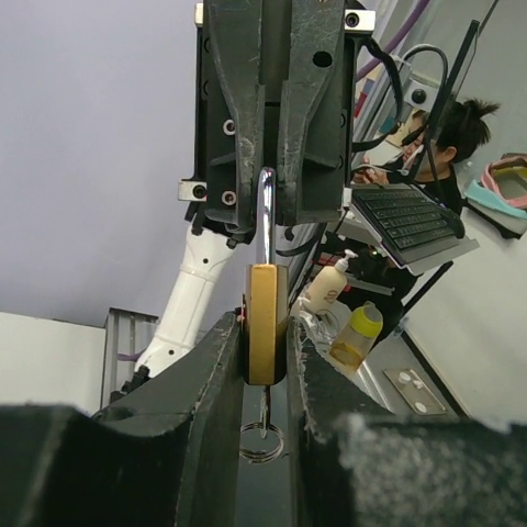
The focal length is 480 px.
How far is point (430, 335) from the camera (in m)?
2.913
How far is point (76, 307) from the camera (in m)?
0.871
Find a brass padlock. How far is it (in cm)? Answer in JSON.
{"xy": [266, 280], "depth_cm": 13.0}
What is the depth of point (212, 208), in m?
0.202
